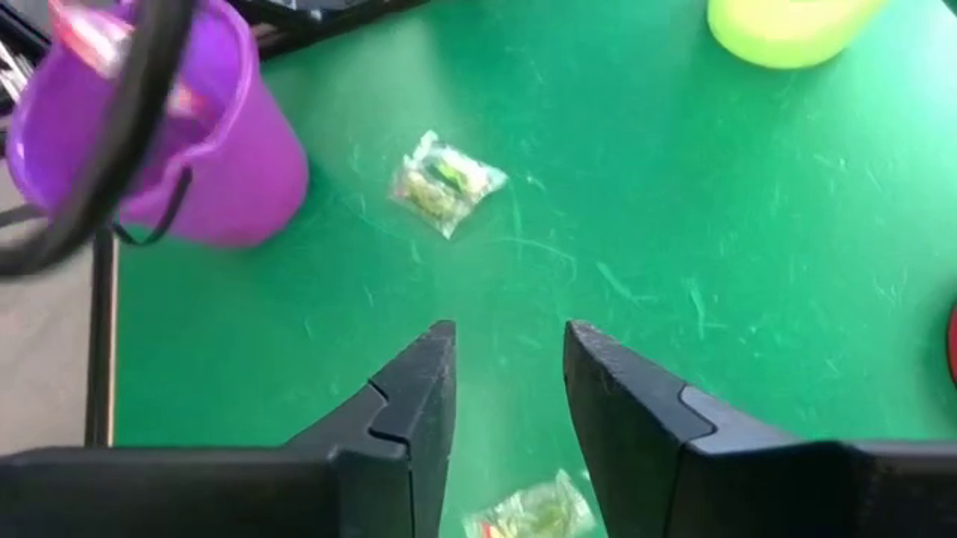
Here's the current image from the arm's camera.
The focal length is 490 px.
Prompt: For the hand to aim right at the greenish candy at pixel (527, 513), up or down according to its camera? Reply in plain English.
Response: Looks like down.

Prompt: What left-right shift would put the TCP in line with the greenish candy at pixel (527, 513)? Measure in m. Reply in plain English.
Response: Probably 0.02 m right.

Prompt: What's the along-axis gap between the gripper tips and the greenish candy at pixel (527, 513)? Measure in m. Reply in plain English.
Response: The greenish candy at pixel (527, 513): 0.13 m.

